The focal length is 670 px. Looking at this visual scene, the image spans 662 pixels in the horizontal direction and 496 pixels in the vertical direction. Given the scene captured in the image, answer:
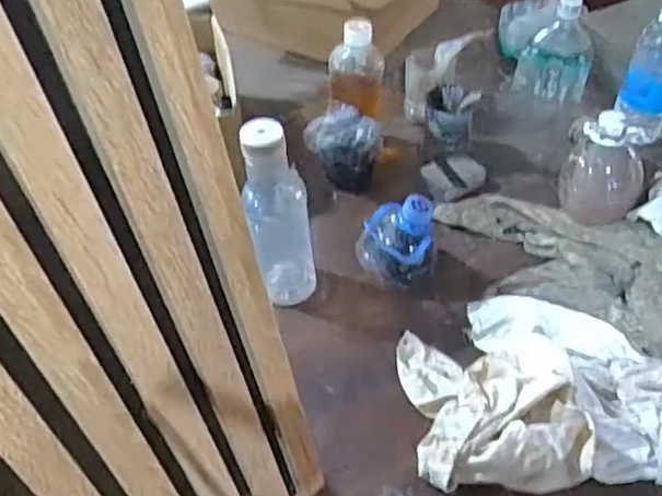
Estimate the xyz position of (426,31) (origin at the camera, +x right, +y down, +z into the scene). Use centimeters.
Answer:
(15.9, -36.1, 111.9)

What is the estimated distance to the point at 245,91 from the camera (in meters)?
1.032

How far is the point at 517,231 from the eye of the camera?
0.780m

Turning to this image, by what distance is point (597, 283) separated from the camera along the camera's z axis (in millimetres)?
720

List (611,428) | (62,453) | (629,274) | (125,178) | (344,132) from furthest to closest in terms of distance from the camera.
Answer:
(344,132), (629,274), (611,428), (62,453), (125,178)

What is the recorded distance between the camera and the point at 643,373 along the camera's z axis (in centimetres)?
61.0

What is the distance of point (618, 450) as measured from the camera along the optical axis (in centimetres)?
57.8

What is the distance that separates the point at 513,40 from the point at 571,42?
101 millimetres

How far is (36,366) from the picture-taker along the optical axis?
284 mm

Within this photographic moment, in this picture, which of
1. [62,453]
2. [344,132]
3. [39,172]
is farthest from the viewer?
[344,132]

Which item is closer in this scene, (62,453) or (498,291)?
(62,453)

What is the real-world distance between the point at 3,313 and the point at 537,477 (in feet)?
1.499

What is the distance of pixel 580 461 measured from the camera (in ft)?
1.806

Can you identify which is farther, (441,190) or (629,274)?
(441,190)

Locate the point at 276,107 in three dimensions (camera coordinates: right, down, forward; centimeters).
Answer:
(-8.1, -21.0, 101.6)

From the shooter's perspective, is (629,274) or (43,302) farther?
(629,274)

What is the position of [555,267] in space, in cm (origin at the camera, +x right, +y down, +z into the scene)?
(25.1, 2.1, 74.2)

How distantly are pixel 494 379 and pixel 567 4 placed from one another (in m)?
0.541

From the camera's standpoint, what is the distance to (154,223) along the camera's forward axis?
0.980ft

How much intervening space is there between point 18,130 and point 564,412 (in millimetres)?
494

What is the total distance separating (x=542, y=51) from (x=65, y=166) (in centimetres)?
81.0

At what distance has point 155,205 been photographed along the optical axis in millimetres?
295

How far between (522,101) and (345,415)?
563 millimetres
